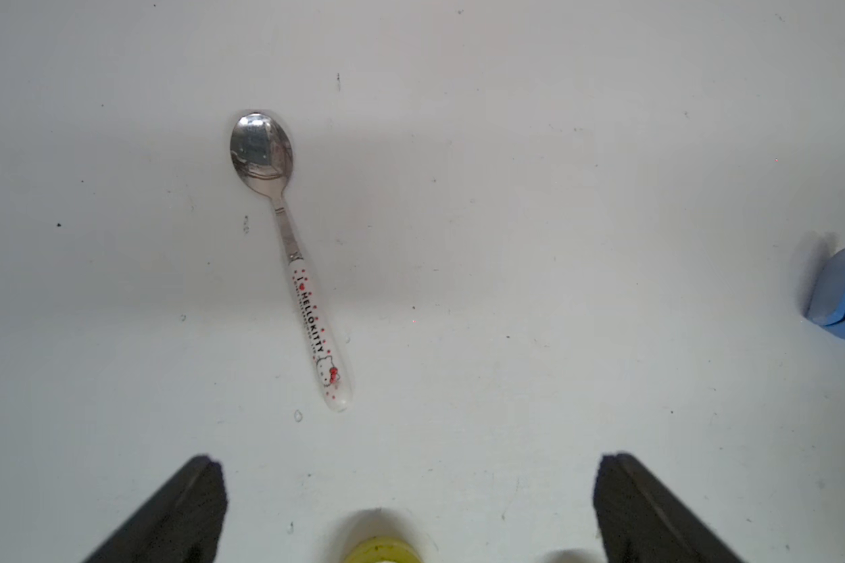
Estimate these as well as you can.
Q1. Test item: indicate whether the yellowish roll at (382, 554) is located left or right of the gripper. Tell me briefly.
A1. Left, as far as I can tell.

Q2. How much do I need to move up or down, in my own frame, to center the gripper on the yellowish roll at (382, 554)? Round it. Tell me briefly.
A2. 0.14 meters down in the tool frame.

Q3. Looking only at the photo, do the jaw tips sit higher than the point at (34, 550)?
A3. Yes.

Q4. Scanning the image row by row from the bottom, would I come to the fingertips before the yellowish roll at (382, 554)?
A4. No.

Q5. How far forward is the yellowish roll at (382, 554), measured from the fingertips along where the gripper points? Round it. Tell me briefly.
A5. Roughly 0.06 meters ahead of the tips.

